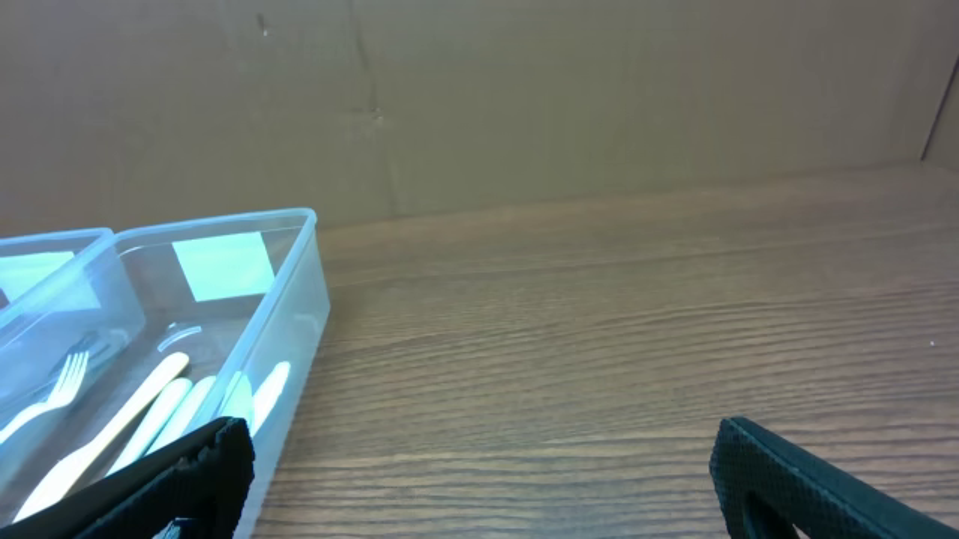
Query: How far should I advance the hand so its fingertips are level with the white plastic fork at (62, 396) (millimetres)?
Result: 229 millimeters
Query: The gripper must shift which way to line up with the white plastic fork at (62, 396), left or right?
Result: left
